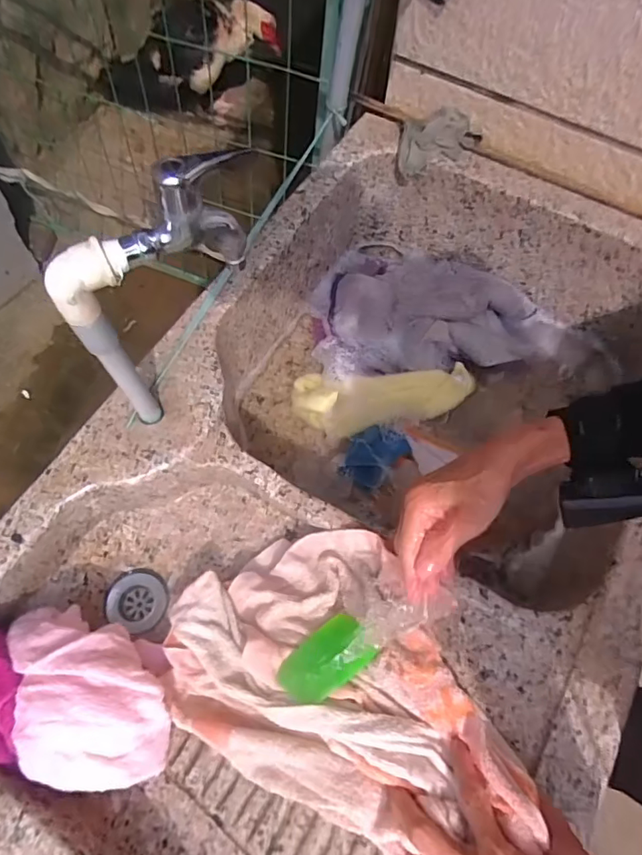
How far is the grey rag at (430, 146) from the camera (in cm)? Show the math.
Endpoints: (396, 165), (477, 135)
Physical span ≈ 11.7 cm
Span in pixels = √((477 - 396)² + (165 - 135)²) = 86 px
Focal length ≈ 520 px
Depth = focal length × physical span / span in pixels = 520 × 11.7 / 86 = 70.7 cm
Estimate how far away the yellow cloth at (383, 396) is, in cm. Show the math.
Endpoints: (291, 402), (474, 389)
Physical span ≈ 25.7 cm
Span in pixels = √((474 - 291)² + (402 - 389)²) = 183 px
Depth = focal length × physical span / span in pixels = 520 × 25.7 / 183 = 73.0 cm
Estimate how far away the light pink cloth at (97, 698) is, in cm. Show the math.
Endpoints: (76, 605), (76, 792)
Physical span ≈ 15.6 cm
Span in pixels = 792 - 605 = 187 px
Depth = focal length × physical span / span in pixels = 520 × 15.6 / 187 = 43.4 cm
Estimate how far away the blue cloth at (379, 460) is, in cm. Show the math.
Endpoints: (348, 477), (401, 432)
Physical span ≈ 9.1 cm
Span in pixels = √((401 - 348)² + (477 - 432)²) = 70 px
Depth = focal length × physical span / span in pixels = 520 × 9.1 / 70 = 67.6 cm
